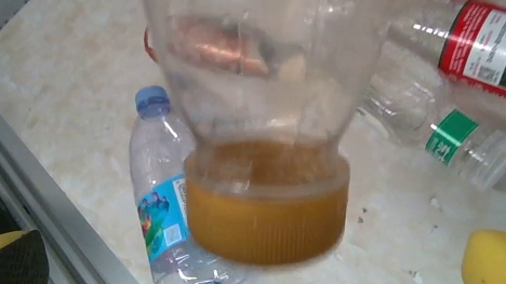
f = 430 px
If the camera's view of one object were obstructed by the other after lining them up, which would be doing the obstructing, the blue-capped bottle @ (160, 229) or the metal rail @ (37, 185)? The blue-capped bottle
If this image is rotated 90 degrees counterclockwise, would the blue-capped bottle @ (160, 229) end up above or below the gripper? Below
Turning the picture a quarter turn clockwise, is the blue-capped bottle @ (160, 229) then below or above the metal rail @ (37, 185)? Below
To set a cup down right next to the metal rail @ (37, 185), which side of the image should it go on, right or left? Left
